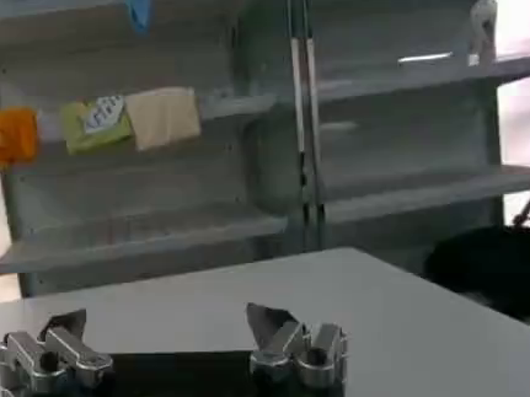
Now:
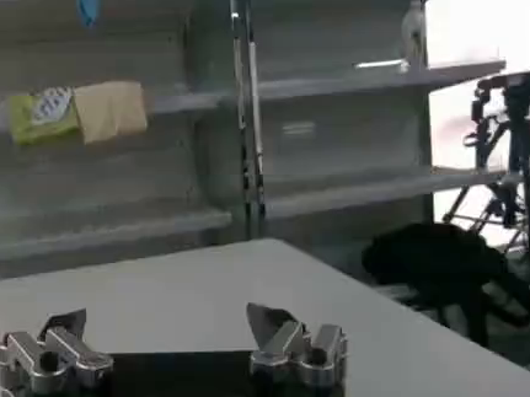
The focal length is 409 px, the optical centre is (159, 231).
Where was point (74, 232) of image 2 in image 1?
[127, 240]
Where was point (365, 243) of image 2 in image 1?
[426, 250]
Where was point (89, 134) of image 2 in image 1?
[141, 141]
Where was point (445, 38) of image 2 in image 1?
[516, 26]
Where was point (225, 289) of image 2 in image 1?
[310, 302]
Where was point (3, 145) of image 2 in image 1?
[57, 154]
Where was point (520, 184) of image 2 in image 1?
out of view
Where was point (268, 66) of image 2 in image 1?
[326, 65]
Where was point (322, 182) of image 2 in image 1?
[381, 185]
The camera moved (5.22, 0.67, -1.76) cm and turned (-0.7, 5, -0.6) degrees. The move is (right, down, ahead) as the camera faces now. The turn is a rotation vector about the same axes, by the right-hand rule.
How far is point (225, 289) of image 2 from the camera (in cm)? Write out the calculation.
Match in image 1: (310, 302)
Lens distortion: small
Without the rotation = (310, 302) rotated by (0.7, -5, 0.6) degrees = (270, 296)
Shift in x = 270 − 225 = 45 px
Pixels from centre = 270 − 159 = 111 px
Depth = (focal length × move right − pixels from centre × move ahead) / shift = (409 × 5.22 − 111 × (-1.76)) / 45 = (2134.98 − (-195.36)) / 45 = 2330.34 / 45 = 51.8 cm
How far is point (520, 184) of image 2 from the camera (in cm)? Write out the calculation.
Match in image 1: out of view, so can't triangulate
Depth ≈ 153.8 cm
